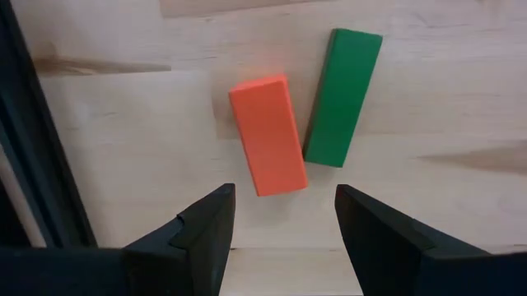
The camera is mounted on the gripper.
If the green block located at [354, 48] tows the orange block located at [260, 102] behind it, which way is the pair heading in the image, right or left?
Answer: right
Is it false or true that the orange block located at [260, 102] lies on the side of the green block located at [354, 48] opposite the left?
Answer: false
